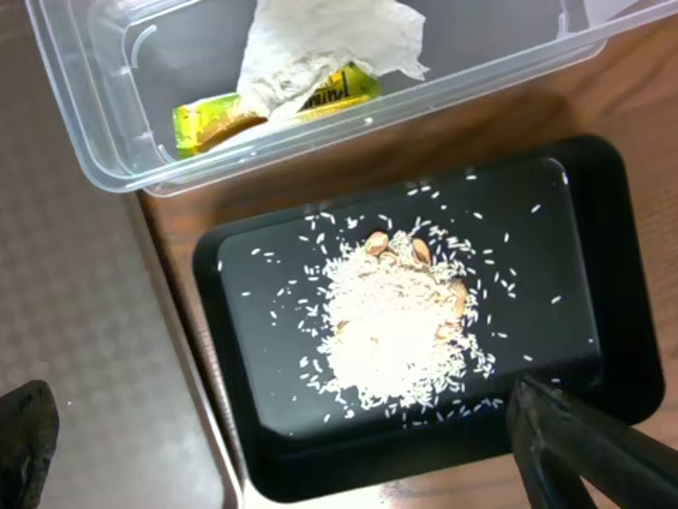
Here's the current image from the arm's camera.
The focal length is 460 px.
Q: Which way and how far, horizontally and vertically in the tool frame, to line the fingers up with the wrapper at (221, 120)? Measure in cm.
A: 3.5 centimeters to the left and 2.6 centimeters up
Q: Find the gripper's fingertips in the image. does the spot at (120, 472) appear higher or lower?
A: lower
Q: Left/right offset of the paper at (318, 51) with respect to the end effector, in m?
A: 0.027 meters to the right
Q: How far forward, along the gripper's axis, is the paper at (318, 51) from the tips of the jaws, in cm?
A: about 23.9 centimeters
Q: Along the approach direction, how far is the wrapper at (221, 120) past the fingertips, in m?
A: about 0.229 meters
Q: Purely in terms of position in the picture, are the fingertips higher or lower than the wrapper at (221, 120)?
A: lower
